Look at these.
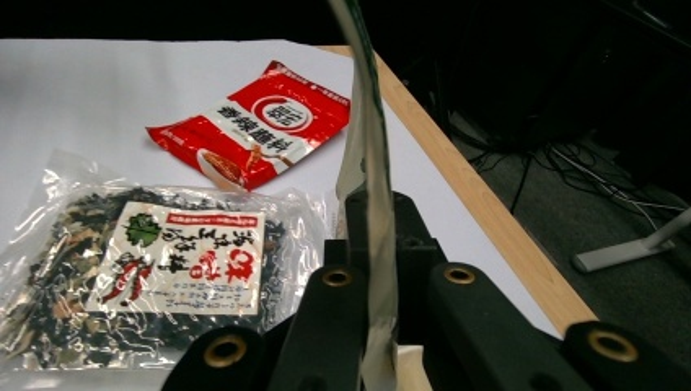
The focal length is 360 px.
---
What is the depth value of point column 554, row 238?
About 138.7 centimeters

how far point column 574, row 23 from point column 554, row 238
About 78.2 centimeters

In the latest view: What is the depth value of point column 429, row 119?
About 55.7 centimeters

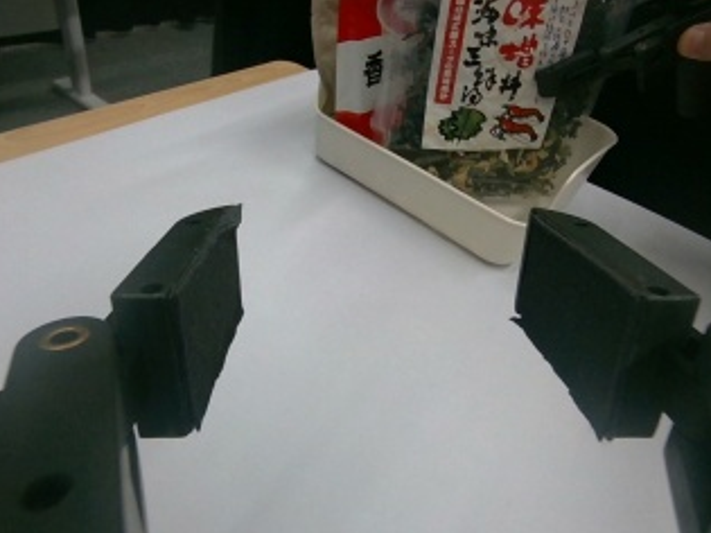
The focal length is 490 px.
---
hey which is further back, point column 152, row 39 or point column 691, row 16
Point column 152, row 39

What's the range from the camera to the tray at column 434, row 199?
About 39.3 centimeters

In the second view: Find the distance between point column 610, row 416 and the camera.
About 8.3 centimeters

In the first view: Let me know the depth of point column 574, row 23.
About 120.5 centimeters

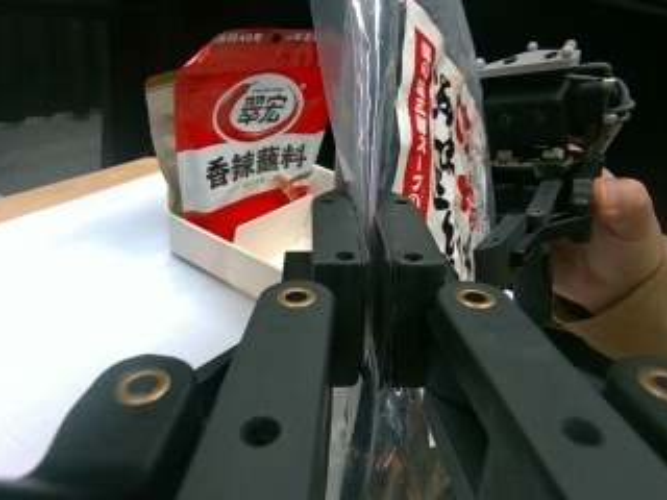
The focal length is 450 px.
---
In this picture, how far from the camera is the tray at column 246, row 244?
About 42.1 centimeters

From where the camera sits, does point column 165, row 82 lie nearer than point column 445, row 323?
No

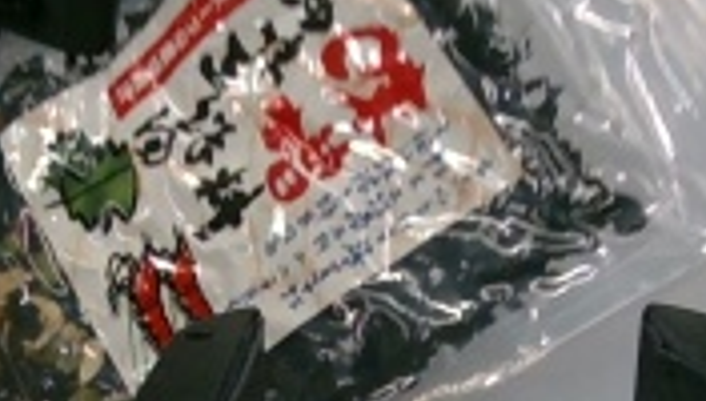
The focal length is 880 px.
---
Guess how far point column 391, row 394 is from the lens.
About 21.8 centimeters

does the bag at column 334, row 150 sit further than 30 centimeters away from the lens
No

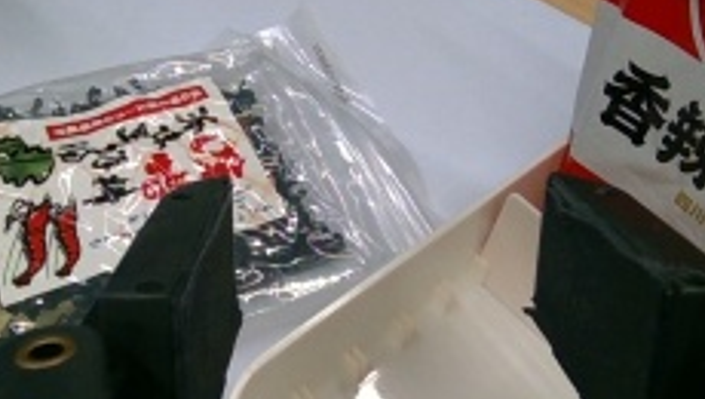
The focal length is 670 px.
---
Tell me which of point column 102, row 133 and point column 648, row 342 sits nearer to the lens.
Point column 648, row 342

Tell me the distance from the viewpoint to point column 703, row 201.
About 22.8 centimeters

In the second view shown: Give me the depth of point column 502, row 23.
About 34.3 centimeters

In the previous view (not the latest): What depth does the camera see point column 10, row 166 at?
About 27.2 centimeters

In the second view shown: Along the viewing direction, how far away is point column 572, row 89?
About 36.6 centimeters

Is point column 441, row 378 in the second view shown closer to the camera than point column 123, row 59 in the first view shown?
Yes

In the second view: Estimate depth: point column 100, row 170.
About 38.8 centimeters

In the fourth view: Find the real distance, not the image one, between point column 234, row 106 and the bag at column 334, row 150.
About 3.2 centimeters

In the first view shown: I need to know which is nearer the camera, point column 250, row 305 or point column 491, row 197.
Point column 250, row 305

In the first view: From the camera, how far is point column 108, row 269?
About 26.8 centimeters

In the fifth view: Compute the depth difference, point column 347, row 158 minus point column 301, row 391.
About 9.2 centimeters

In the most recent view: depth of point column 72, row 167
About 29.1 centimeters

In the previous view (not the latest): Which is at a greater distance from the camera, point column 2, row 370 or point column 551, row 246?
Point column 2, row 370

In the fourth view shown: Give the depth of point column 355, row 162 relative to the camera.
About 22.9 centimeters

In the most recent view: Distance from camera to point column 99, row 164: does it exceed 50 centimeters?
No

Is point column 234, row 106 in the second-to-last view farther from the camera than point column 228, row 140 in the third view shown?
No

